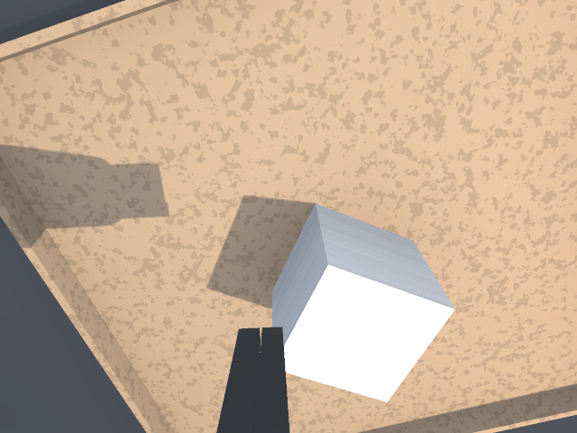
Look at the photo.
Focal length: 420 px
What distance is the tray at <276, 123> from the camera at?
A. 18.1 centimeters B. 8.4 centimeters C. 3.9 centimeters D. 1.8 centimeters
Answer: A
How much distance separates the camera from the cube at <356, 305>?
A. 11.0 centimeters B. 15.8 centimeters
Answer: B
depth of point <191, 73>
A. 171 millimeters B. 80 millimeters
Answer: A
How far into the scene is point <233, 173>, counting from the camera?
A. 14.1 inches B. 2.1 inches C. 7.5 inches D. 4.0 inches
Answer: C
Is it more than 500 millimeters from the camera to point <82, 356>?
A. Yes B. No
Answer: B
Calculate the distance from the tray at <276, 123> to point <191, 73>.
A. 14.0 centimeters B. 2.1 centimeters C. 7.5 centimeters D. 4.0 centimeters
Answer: D
